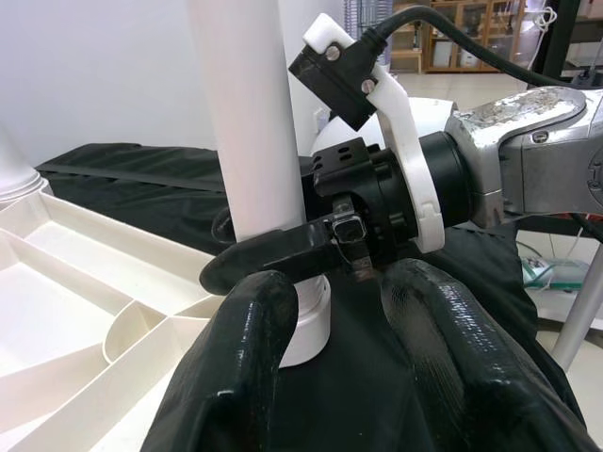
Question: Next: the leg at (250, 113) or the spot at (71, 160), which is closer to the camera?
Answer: The leg at (250, 113)

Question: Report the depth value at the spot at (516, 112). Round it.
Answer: 17 centimetres

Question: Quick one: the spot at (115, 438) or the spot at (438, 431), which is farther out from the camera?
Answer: The spot at (115, 438)

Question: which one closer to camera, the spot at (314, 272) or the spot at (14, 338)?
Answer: The spot at (314, 272)

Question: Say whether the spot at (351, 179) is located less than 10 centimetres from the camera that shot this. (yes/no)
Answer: No

